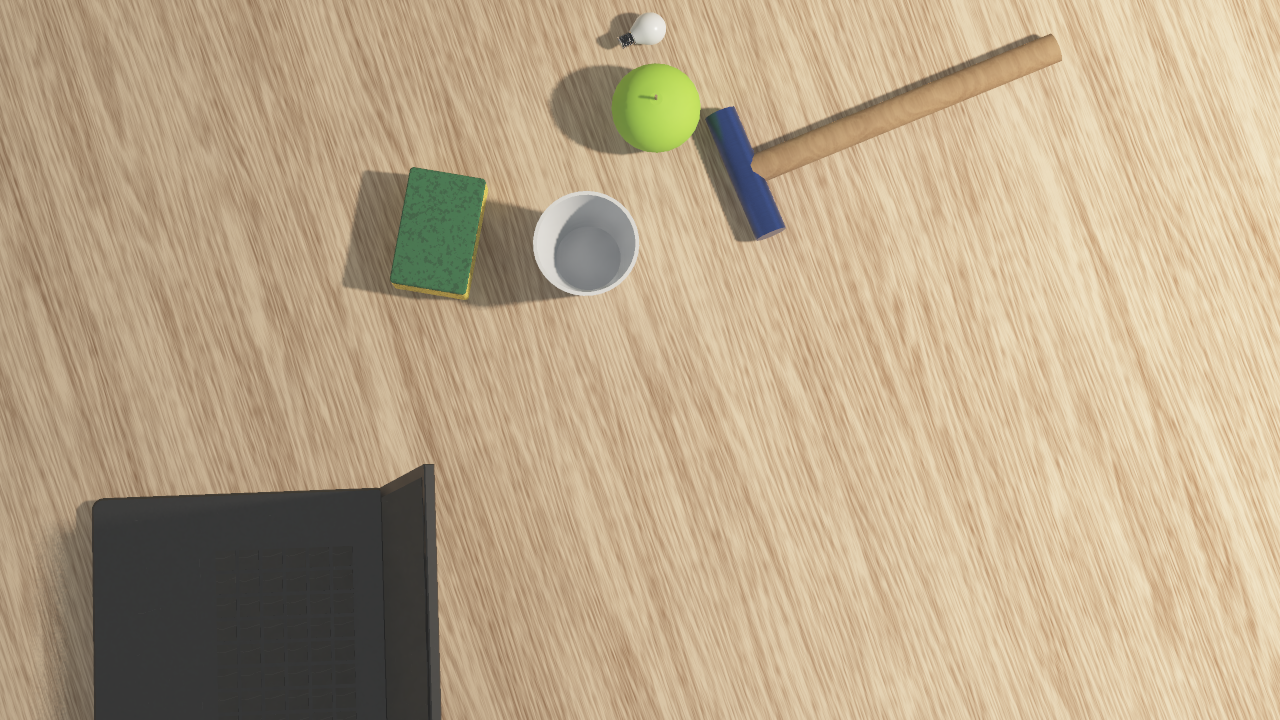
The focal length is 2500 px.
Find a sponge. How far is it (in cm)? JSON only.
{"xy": [439, 233], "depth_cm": 203.4}
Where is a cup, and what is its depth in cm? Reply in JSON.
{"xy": [586, 243], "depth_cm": 206.5}
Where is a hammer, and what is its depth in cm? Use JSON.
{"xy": [857, 127], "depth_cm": 205.4}
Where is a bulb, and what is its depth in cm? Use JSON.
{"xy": [644, 31], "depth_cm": 206.5}
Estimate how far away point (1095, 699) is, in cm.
202.2
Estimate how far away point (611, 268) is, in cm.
206.3
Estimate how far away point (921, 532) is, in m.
2.039
